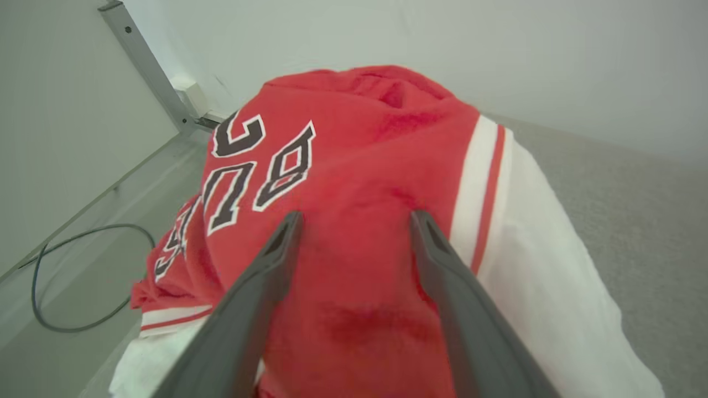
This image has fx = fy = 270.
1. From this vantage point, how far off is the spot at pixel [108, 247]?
~0.596 m.
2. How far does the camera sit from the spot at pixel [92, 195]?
~0.588 m.
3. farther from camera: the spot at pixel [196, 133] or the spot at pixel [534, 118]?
The spot at pixel [196, 133].
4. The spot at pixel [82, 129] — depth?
~0.523 m.
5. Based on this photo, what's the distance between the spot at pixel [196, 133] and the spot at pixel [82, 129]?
~0.234 m.
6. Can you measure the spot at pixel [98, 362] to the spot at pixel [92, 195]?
~0.365 m.
